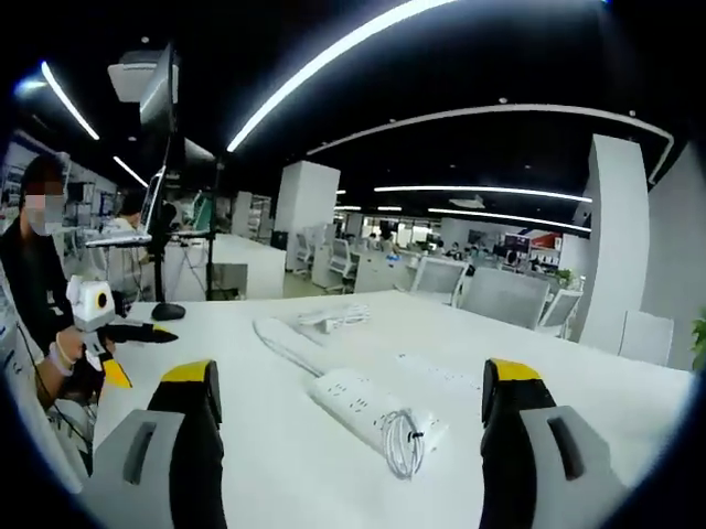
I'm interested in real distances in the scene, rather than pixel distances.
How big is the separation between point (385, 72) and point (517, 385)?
2683 mm

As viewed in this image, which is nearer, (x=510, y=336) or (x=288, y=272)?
(x=510, y=336)

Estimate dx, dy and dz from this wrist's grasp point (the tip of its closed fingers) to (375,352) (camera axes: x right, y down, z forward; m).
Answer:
(0.045, 0.147, 0.376)

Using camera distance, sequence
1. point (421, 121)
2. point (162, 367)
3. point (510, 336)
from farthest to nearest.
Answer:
1. point (421, 121)
2. point (510, 336)
3. point (162, 367)

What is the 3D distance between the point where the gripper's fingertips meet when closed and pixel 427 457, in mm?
223

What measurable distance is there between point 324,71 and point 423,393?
2870 mm

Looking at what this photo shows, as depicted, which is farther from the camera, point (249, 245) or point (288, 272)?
point (288, 272)

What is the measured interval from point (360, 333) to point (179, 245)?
1818 millimetres

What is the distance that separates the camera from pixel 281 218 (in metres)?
4.95

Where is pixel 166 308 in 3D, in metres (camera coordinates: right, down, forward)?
(-0.473, 0.114, 0.453)

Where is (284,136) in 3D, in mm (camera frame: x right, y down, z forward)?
(-1237, -2370, 3758)

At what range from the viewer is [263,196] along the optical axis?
5.36 meters

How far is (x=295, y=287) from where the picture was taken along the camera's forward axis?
3.74 metres

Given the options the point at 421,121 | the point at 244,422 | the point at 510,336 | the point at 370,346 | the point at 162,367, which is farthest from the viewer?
the point at 421,121

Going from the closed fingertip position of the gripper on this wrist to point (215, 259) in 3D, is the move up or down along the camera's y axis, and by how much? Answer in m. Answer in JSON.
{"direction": "up", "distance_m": 0.091}

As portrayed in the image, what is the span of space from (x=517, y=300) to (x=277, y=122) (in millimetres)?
4028

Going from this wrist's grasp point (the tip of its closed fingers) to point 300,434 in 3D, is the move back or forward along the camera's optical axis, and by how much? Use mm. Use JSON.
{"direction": "forward", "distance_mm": 109}

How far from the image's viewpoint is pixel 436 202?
4.61m

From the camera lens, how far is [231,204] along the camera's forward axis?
5.08m

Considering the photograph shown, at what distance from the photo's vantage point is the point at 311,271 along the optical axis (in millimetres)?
4369

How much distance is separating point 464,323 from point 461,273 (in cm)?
113.1

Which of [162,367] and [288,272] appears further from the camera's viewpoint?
[288,272]

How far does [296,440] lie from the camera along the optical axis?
0.23 m

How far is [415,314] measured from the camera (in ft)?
2.68

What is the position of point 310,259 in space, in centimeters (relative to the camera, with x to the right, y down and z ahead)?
(-76.1, -7.6, 439.0)

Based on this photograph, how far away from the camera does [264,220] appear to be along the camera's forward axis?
5.41 m

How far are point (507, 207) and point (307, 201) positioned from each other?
13.992ft
